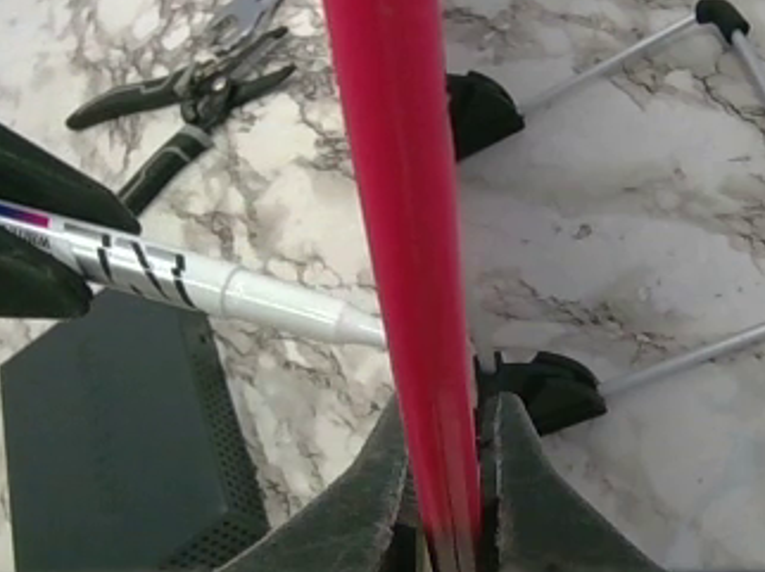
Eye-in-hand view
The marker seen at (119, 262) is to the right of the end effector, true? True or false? false
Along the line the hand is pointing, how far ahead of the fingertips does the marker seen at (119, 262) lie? about 2.7 cm
